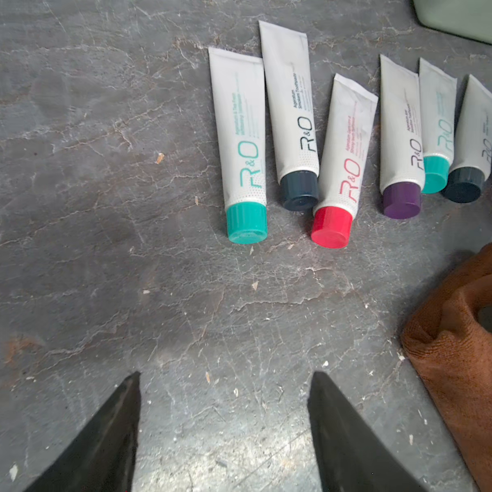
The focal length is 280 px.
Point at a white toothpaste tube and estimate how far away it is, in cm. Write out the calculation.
Position in the image: (285, 48)
Endpoints: (271, 117), (313, 112)
Apparent size = √((313 − 271)² + (117 − 112)²) = 42 px
True size ≈ 3.3 cm
Depth = focal length × true size ÷ apparent size = 280 × 3.3 ÷ 42 = 22.0 cm
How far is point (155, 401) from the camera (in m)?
0.169
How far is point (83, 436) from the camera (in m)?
0.068
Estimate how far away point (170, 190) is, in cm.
19.9
